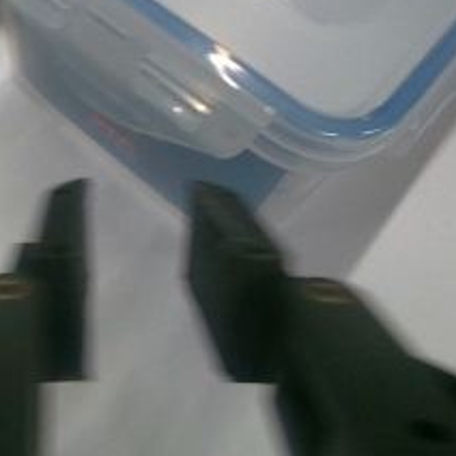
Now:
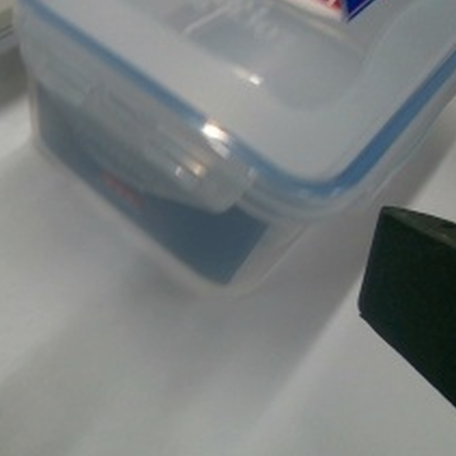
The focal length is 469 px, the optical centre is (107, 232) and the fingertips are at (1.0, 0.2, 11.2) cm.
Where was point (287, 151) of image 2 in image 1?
[311, 82]
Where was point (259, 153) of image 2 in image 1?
[277, 85]
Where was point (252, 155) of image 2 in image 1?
[268, 88]
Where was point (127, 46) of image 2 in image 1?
out of view
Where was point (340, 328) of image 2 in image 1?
[363, 281]
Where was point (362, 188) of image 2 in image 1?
[405, 125]
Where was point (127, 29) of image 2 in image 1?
out of view
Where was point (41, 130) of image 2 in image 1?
[22, 63]
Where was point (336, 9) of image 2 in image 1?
out of view
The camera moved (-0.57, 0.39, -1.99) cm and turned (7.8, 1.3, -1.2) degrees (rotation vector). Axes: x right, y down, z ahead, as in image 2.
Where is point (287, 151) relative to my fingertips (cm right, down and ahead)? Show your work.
Same point in image 1: (311, 82)
Lens distortion: small
Without the rotation = (311, 82) rotated by (-7.8, -1.3, 1.2) degrees = (294, 155)
Shift in x = 294 - 287 = 7 px, too small to triangulate
Depth by eye ≈ 12.0 cm
Right of the camera = (x - centre x) × depth / focal length = (287 - 107) × 12.0 / 469 = 4.6 cm
Down from the camera = (y - centre y) × depth / focal length = (151 - 232) × 12.0 / 469 = -2.1 cm
From the fingertips = (right, down, depth) - fingertips = (4.6, -2.1, 12.0) - (1.0, 0.2, 11.2) = (3.6, -2.3, 0.8) cm
Between the fingers? no
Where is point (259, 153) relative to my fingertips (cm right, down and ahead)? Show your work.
Same point in image 1: (277, 85)
Lens distortion: small
Without the rotation = (277, 85) rotated by (-7.8, -1.3, 1.2) degrees = (262, 157)
Shift in y = 157 - 153 = 4 px, too small to triangulate
Depth by eye ≈ 11.9 cm
Right of the camera = (x - centre x) × depth / focal length = (259 - 107) × 11.9 / 469 = 3.9 cm
Down from the camera = (y - centre y) × depth / focal length = (153 - 232) × 11.9 / 469 = -2.0 cm
From the fingertips = (right, down, depth) - fingertips = (3.9, -2.0, 11.9) - (1.0, 0.2, 11.2) = (2.9, -2.2, 0.7) cm
Between the fingers? no
